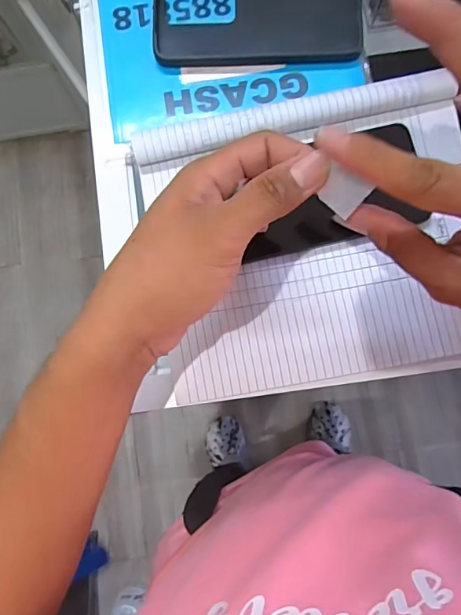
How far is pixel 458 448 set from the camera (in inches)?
52.62

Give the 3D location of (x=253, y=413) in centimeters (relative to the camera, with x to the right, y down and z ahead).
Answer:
(6.7, 31.1, 132.8)

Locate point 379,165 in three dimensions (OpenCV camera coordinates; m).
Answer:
(0.067, -0.064, 0.205)

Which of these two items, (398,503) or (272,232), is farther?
(272,232)

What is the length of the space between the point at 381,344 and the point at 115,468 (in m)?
1.185

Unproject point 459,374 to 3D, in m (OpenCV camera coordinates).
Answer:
(0.682, 0.199, 1.359)

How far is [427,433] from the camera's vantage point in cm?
132.7

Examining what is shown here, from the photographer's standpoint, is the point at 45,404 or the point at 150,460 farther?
the point at 150,460

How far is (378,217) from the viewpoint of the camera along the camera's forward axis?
0.775ft

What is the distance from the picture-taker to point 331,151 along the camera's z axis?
0.207 m

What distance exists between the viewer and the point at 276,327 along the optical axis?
0.333m

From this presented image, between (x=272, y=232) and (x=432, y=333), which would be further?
(x=272, y=232)

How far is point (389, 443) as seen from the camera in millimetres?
1332

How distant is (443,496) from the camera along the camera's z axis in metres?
0.365

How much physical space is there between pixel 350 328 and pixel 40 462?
8.69 inches

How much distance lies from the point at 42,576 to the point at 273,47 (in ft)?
1.374

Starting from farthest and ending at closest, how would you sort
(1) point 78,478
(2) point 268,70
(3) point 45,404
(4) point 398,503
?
(2) point 268,70 > (4) point 398,503 > (1) point 78,478 > (3) point 45,404

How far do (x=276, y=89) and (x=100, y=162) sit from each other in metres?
0.155

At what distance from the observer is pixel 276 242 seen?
16.40 inches

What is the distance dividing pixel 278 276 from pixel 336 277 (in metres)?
0.043

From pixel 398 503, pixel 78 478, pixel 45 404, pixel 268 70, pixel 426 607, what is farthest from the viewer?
pixel 268 70

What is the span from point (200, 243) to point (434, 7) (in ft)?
0.433

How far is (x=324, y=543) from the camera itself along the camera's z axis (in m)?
0.267
